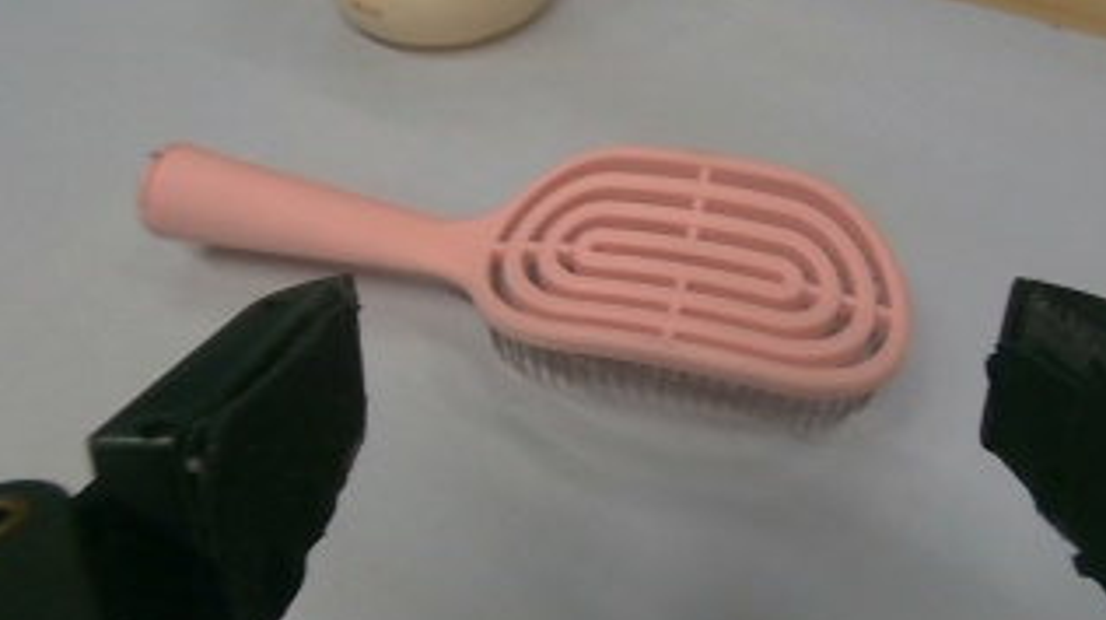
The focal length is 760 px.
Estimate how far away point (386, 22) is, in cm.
31.0
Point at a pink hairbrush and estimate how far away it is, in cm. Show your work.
Location: (673, 267)
Opposite edges: (141, 183), (907, 314)
Span in pixels = √((907 - 141)² + (314 - 183)²) = 777 px
Actual span ≈ 21.9 cm
Depth = focal length · actual span / span in pixels = 760 · 21.9 / 777 = 21.4 cm
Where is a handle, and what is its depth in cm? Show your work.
Location: (218, 201)
Opposite edges: (143, 185), (478, 241)
Span in pixels = √((478 - 143)² + (241 - 185)²) = 340 px
Actual span ≈ 10.0 cm
Depth = focal length · actual span / span in pixels = 760 · 10.0 / 340 = 22.4 cm
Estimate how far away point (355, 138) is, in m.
0.288
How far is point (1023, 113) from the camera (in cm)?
28.9
